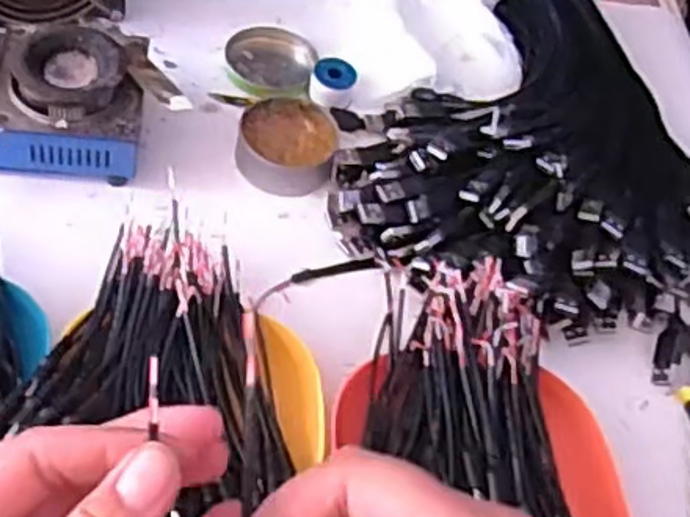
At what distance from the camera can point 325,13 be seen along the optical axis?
67.9cm

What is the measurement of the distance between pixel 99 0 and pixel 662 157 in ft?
1.299

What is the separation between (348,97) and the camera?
25.00 inches

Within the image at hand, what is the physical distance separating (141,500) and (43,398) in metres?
0.195

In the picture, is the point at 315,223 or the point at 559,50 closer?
the point at 315,223

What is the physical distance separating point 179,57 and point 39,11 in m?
0.103

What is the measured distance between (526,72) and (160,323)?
1.123 ft

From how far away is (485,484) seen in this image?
43.7 cm

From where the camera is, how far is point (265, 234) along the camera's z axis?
561mm

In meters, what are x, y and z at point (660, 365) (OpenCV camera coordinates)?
(0.172, 0.058, 0.550)

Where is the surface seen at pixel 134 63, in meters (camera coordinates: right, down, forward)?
(-0.133, -0.122, 0.558)

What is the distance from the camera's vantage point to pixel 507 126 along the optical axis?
0.593 meters

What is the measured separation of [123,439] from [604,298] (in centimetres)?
36.2

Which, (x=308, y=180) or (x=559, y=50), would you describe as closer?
(x=308, y=180)

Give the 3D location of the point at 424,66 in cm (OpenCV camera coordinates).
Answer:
(5.1, -13.1, 63.0)

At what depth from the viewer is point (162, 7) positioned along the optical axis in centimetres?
66.3

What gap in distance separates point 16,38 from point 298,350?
0.891 feet

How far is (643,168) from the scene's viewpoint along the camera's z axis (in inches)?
24.29

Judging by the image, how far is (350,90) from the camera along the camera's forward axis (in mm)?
638

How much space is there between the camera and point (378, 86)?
637 millimetres
